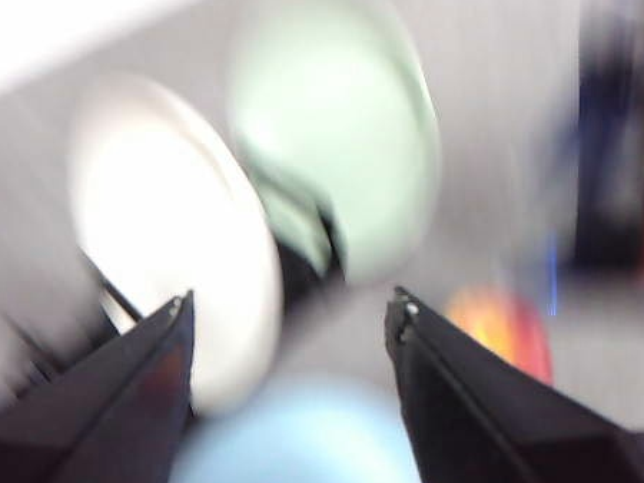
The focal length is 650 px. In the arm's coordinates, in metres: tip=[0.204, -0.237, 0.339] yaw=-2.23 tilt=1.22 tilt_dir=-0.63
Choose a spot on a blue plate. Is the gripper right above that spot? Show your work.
Blue plate: at (296, 457)
Where the gripper would land: below the picture
Offset right in the picture: about -0.025 m
Offset up in the picture: about 0.135 m
Picture right, in the arm's axes = (cos(yaw), sin(yaw)) = (cos(-2.23), sin(-2.23)) = (-0.612, -0.790)
Picture up, in the arm's axes = (-sin(yaw), cos(yaw)) = (0.790, -0.612)
Move = offset right * picture right + offset up * picture up = -0.025 * (-0.612, -0.790) + 0.135 * (0.790, -0.612) = (0.122, -0.063) m
Goal = tip + move = (0.204, -0.237) + (0.122, -0.063) = (0.326, -0.300) m
Distance to move = sqrt(0.122^2 + (-0.063)^2) = 0.137 m
Lined up (within 0.02 m)? 0.137 >= 0.02, so no
